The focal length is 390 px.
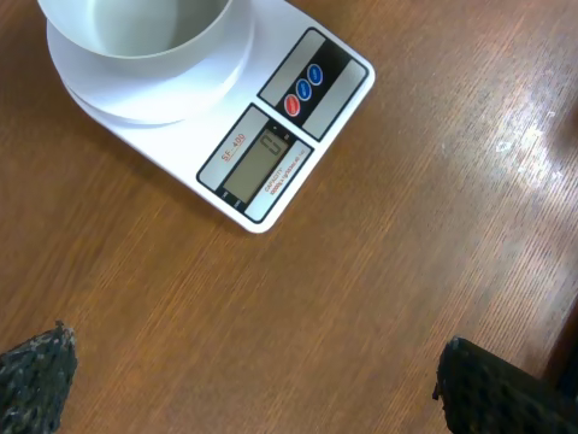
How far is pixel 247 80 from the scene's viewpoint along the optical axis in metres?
0.278

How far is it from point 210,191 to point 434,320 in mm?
184

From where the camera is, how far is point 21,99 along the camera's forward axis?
0.289m

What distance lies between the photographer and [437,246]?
29.4cm

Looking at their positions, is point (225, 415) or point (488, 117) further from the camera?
point (488, 117)

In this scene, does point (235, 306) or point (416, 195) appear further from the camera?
point (416, 195)

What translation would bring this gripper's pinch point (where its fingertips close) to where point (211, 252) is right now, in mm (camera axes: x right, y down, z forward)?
(-49, -8, 187)

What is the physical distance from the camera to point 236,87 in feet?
0.908

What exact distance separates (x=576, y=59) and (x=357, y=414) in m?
0.322

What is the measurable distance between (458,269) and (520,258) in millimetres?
48

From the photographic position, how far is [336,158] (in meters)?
0.298

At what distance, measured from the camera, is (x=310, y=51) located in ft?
0.940

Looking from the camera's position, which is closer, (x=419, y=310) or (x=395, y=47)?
(x=419, y=310)

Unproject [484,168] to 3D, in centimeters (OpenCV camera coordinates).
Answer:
(14.8, -3.7, 30.5)

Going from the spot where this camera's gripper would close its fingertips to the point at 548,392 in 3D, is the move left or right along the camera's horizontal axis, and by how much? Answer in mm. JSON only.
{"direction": "right", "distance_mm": 52}

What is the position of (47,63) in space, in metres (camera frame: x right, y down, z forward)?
(-0.191, -0.122, 0.295)

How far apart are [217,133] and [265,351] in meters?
0.157

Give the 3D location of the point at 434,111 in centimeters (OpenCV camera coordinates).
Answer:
(11.2, -8.1, 30.9)

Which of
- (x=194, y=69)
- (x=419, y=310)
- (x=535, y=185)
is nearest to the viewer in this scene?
(x=194, y=69)

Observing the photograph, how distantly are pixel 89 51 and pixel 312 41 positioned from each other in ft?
0.508

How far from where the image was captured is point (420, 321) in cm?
28.5

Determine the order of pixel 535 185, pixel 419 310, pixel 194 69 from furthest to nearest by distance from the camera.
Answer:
1. pixel 535 185
2. pixel 419 310
3. pixel 194 69

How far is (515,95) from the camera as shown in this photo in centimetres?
31.6

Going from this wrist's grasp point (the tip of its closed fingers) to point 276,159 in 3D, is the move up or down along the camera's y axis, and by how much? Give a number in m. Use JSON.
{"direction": "up", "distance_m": 0.074}

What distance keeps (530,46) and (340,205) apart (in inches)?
8.00

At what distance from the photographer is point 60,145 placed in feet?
0.938

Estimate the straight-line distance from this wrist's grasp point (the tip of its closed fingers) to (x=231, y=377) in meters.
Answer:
0.195
